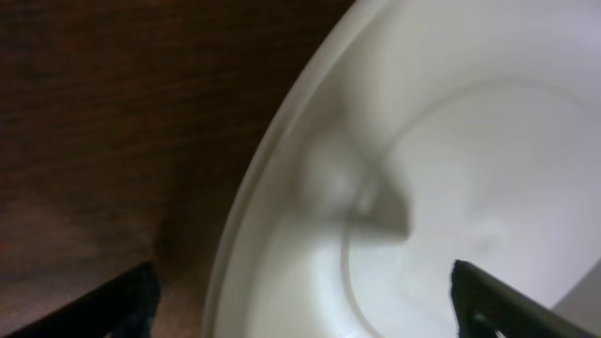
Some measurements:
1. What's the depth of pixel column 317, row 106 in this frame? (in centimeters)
9.3 centimeters, roughly.
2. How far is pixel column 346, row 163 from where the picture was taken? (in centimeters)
10.0 centimeters or so.
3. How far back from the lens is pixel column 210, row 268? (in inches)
It's 4.0 inches away.
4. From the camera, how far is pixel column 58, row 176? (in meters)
Depth: 0.086 meters.
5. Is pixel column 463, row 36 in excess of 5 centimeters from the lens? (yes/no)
yes
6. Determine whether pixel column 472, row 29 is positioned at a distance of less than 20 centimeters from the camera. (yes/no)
yes
